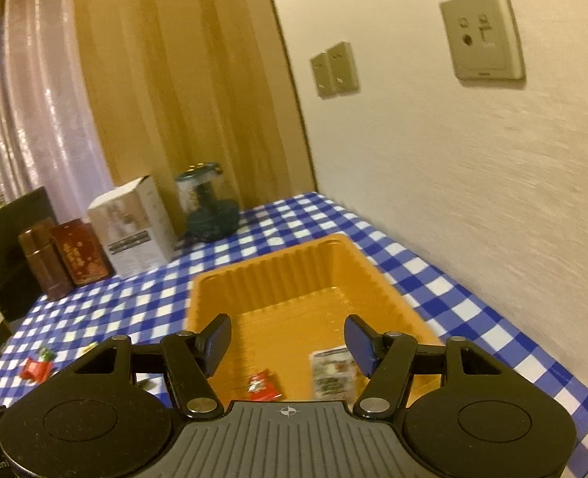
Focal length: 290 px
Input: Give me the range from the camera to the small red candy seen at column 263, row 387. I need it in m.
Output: Depth: 0.257 metres.
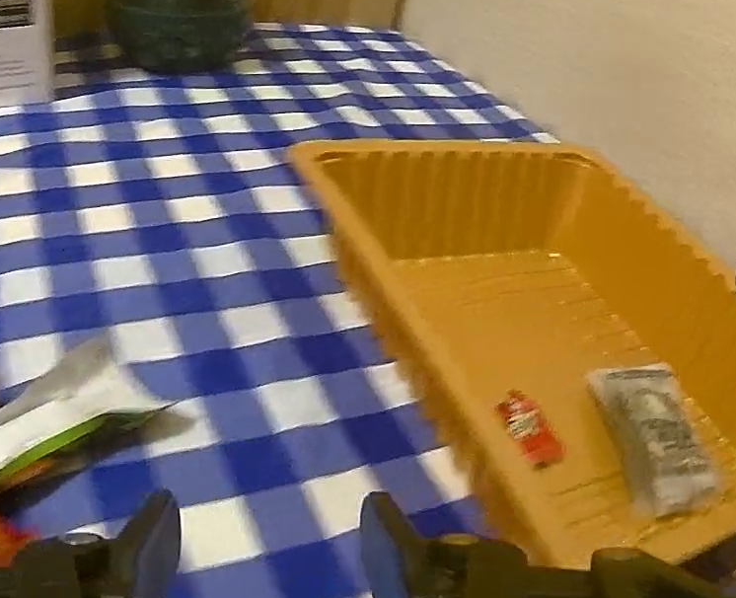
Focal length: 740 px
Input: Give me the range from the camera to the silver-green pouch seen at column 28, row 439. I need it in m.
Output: Depth: 0.252 metres.
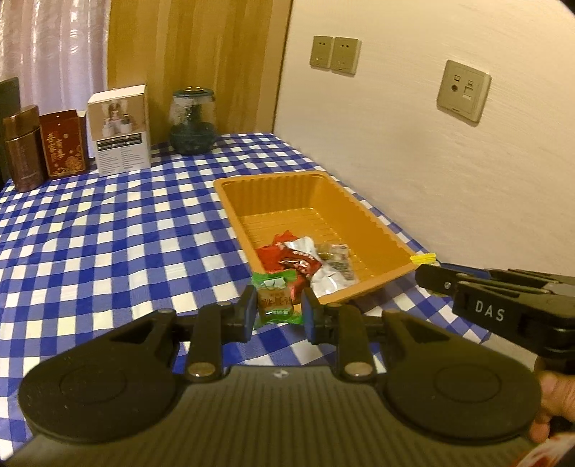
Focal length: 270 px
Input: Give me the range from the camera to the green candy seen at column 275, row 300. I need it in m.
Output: Depth: 0.146 metres.
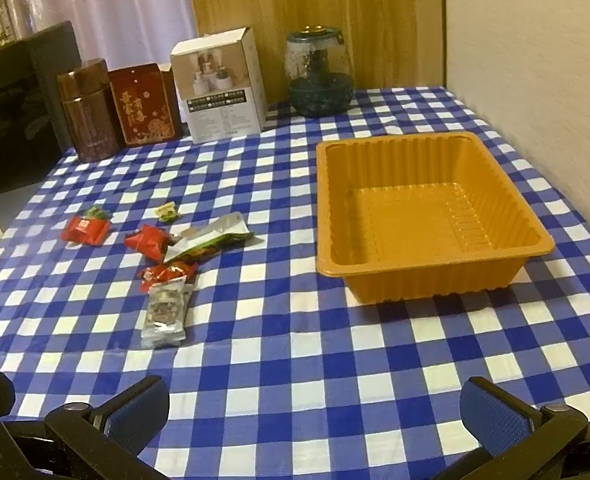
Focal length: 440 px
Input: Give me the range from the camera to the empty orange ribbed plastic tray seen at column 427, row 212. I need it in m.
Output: Depth: 0.535 metres.
